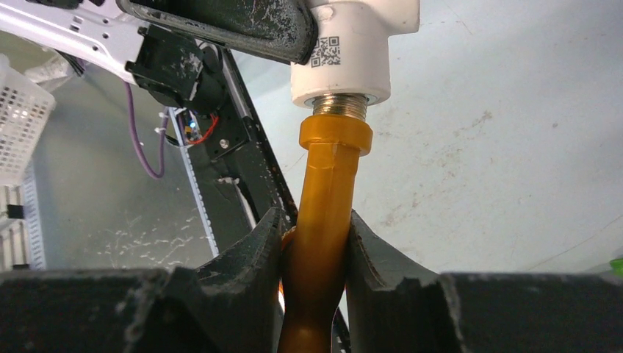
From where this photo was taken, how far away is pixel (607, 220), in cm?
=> 32.4
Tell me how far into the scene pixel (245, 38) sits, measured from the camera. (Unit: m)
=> 0.114
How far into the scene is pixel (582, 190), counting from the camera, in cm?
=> 33.6
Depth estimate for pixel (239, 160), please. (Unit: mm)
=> 480
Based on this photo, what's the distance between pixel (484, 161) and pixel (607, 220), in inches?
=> 5.1
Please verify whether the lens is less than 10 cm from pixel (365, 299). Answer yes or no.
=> yes
